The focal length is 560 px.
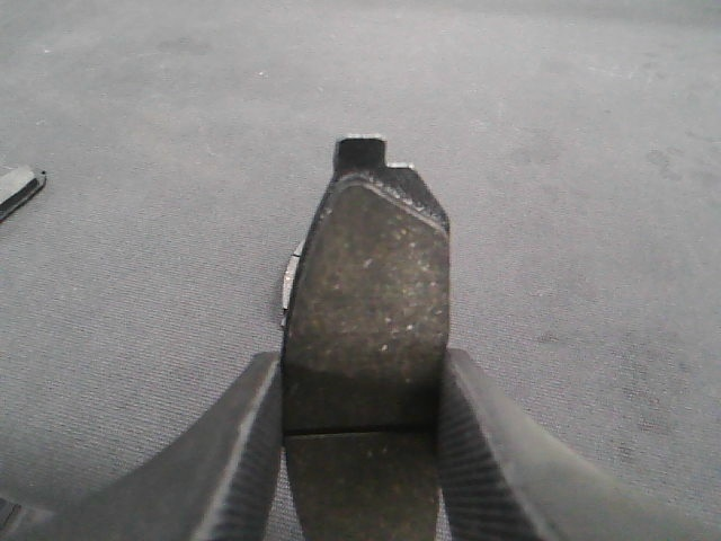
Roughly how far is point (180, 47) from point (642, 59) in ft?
1.817

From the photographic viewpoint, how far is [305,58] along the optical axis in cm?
67.4

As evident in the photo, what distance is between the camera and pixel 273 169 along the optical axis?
0.521 m

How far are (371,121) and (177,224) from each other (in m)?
0.225

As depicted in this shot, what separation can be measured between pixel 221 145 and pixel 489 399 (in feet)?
1.624

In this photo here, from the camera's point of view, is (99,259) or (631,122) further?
(631,122)

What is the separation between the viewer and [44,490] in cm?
32.3

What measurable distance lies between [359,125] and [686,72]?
1.247 ft

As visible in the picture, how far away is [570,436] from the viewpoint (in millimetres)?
335

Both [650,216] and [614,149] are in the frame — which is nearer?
[650,216]

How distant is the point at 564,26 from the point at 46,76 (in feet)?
2.087

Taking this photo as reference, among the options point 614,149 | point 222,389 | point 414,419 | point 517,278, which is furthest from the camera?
point 614,149

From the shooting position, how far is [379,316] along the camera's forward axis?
11.6cm

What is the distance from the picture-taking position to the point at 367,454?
0.118 meters

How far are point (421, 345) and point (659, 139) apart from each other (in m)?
0.523

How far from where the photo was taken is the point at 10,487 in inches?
12.87

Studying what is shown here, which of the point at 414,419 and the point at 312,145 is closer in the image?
the point at 414,419

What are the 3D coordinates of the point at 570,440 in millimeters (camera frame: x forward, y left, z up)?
(334, -125, -112)

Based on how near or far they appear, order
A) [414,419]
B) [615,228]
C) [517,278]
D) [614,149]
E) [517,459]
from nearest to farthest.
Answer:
[517,459] < [414,419] < [517,278] < [615,228] < [614,149]

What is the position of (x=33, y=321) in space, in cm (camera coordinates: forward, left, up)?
(40.5, 23.6, -5.1)

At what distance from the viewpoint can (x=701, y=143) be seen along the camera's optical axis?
53.5cm

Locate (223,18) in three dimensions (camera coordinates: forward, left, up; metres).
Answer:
(0.755, 0.184, 0.314)

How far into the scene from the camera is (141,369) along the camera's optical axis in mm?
375
